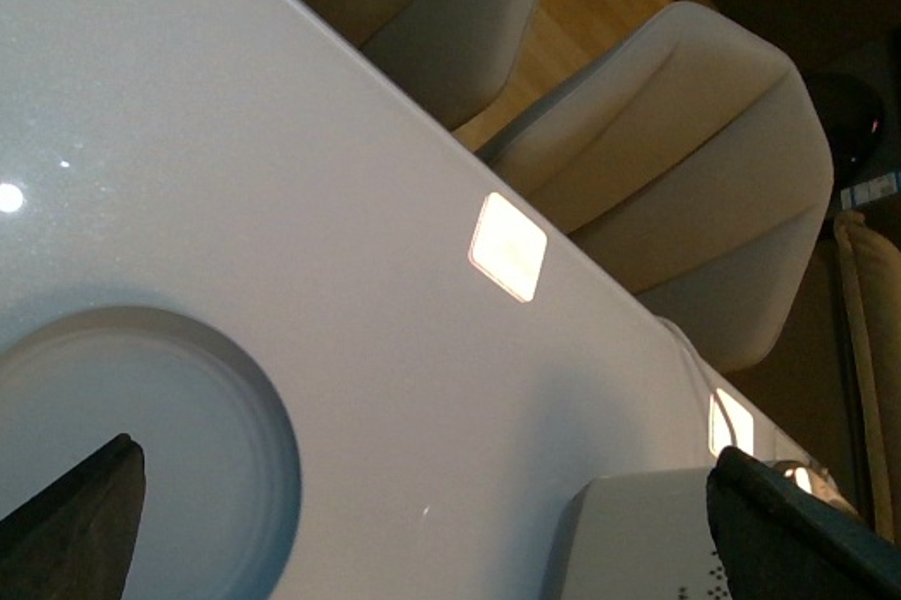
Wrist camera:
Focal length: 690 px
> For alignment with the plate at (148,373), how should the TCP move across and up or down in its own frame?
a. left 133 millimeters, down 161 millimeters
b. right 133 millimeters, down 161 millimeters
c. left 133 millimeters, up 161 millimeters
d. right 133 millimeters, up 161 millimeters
a.
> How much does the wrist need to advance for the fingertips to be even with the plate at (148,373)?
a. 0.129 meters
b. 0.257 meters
b.
